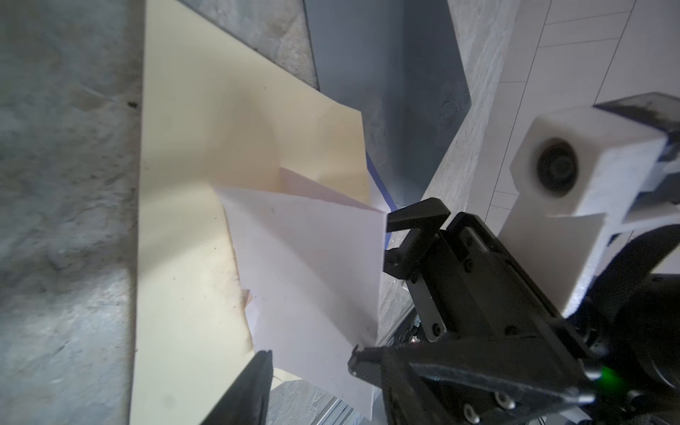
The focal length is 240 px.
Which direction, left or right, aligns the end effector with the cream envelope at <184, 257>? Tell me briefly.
Left!

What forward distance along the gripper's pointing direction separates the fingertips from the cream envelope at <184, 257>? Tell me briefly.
That'd be 40 mm.

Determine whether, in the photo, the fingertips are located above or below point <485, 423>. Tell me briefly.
The fingertips appear above point <485, 423> in the photo.

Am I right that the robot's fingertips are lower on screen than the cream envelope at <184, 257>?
Yes.

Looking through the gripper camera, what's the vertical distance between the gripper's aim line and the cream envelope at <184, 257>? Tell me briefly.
I'd say 21 mm up.

